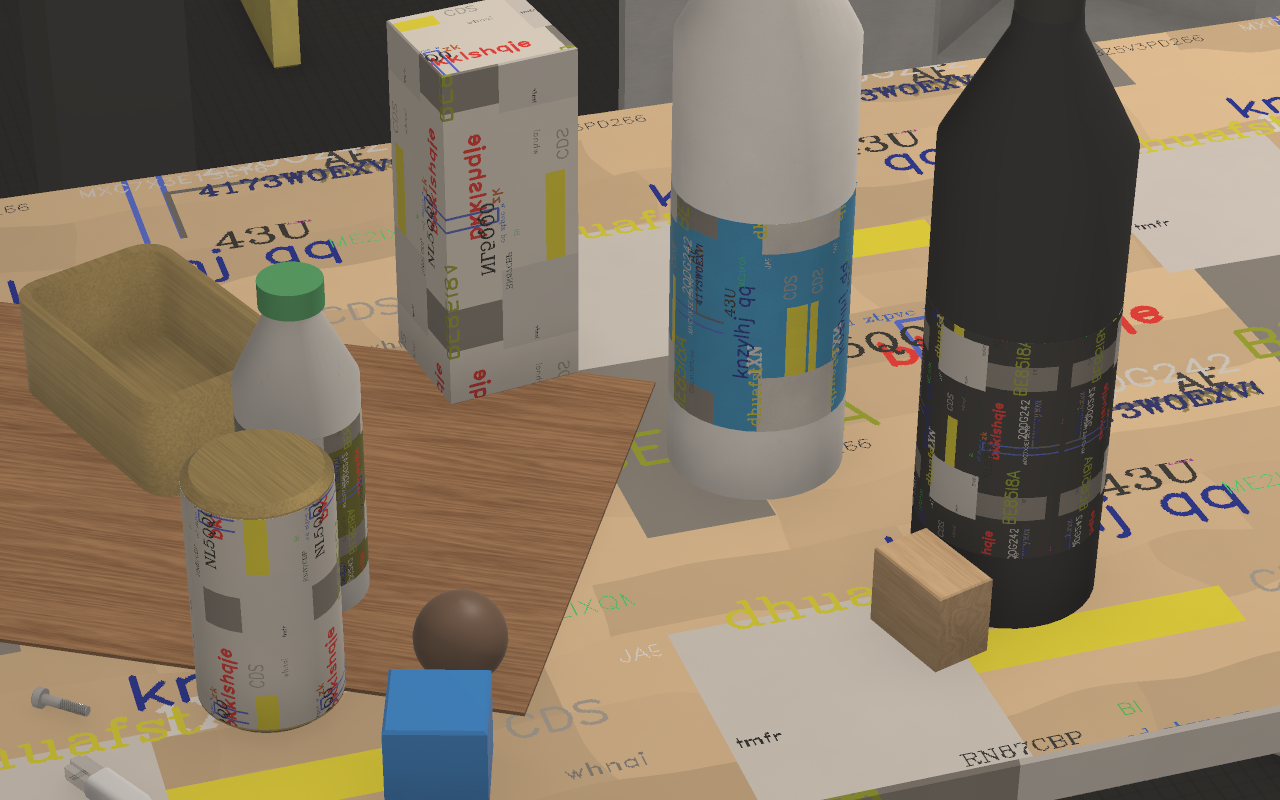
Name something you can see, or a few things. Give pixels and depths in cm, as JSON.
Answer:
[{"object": "can", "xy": [263, 579], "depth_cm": 135.1}, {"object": "bolt", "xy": [47, 699], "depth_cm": 141.3}]

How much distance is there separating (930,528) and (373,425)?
0.307 m

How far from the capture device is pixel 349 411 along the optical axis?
1426 mm

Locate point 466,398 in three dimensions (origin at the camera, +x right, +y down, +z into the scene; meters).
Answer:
(-0.089, -0.001, 1.627)

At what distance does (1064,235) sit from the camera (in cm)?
136.0

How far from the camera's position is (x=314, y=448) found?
4.499 feet

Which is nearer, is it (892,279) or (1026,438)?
(1026,438)

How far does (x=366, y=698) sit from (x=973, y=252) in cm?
33.5

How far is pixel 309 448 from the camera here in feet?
4.499

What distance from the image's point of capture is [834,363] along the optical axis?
1.539 m

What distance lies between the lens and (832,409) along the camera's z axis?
1553mm

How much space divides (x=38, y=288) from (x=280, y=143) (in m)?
2.218

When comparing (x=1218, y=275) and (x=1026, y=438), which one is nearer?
(x=1026, y=438)

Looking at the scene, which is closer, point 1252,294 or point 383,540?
point 383,540

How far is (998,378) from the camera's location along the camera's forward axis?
4.598ft

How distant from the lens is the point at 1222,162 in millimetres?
1854

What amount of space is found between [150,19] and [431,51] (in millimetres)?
1455

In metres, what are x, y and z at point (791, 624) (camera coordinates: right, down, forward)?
(0.070, 0.104, 1.474)
